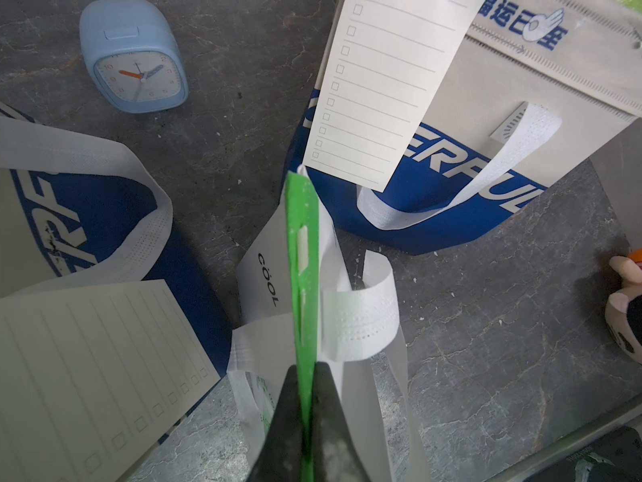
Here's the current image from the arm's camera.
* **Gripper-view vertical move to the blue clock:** up
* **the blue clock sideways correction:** left by 0.181 m
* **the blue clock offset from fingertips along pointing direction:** 0.266 m
